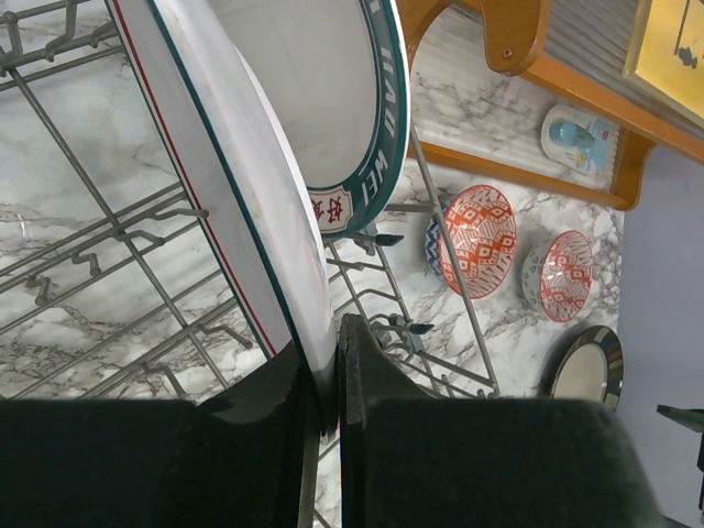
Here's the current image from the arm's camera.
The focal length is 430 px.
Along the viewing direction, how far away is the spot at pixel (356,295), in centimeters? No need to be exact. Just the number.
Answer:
39
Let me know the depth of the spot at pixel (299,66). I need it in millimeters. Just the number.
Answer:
206
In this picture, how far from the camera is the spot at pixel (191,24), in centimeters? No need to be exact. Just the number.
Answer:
8
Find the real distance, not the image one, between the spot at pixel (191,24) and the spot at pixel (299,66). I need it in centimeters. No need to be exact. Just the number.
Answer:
14
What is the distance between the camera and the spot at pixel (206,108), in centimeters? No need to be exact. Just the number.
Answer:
8
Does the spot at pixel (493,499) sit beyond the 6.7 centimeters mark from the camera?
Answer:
No.
